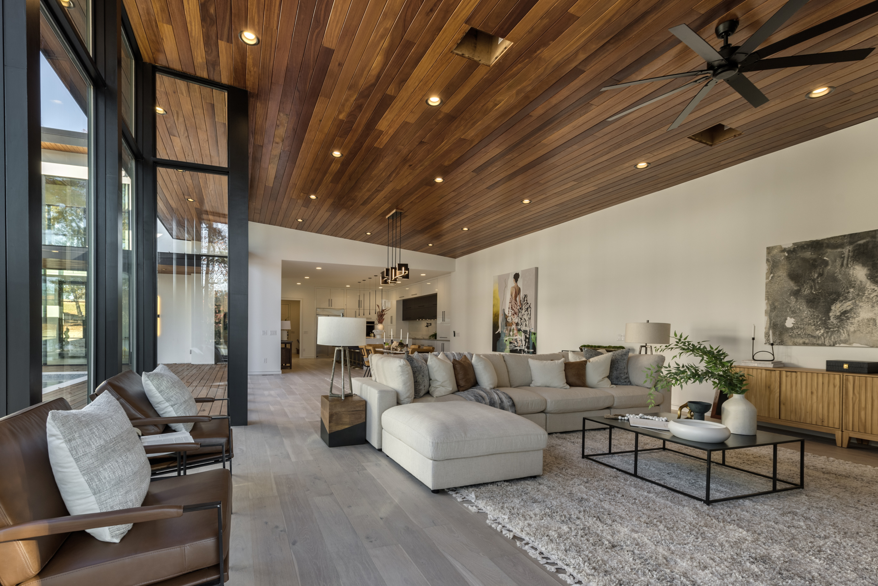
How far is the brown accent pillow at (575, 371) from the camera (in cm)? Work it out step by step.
Edge pixels: (576, 360), (576, 386)
Physical size ≈ 30.0 cm
Size in the image = 386 − 360 = 26 px
Focal length ≈ 450 px
Depth = focal length × physical size ÷ size in the image = 450 × 30.0 ÷ 26 = 519.2 cm
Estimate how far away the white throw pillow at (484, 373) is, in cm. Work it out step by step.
Edge pixels: (479, 354), (489, 388)
Physical size ≈ 37.8 cm
Size in the image = √((489 − 479)² + (388 − 354)²) = 35 px
Depth = focal length × physical size ÷ size in the image = 450 × 37.8 ÷ 35 = 486.0 cm
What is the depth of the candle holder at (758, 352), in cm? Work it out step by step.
Edge pixels: (754, 336), (754, 361)
Physical size ≈ 29.3 cm
Size in the image = 361 − 336 = 25 px
Depth = focal length × physical size ÷ size in the image = 450 × 29.3 ÷ 25 = 527.4 cm
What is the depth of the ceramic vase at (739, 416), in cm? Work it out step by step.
Edge pixels: (739, 394), (739, 434)
Physical size ≈ 28.8 cm
Size in the image = 434 − 394 = 40 px
Depth = focal length × physical size ÷ size in the image = 450 × 28.8 ÷ 40 = 324.0 cm
